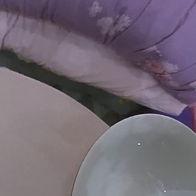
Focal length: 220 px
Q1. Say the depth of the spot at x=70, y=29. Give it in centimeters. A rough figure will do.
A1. 53 cm.

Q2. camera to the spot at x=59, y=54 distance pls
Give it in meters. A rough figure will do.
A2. That's 0.64 m.

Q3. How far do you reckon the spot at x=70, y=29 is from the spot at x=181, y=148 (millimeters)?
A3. About 438 mm apart.

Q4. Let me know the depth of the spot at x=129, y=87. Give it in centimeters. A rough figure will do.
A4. About 69 cm from the camera.

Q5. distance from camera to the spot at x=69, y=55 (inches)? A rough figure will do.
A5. I'd say 25 in.

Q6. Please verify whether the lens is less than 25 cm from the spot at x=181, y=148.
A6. Yes

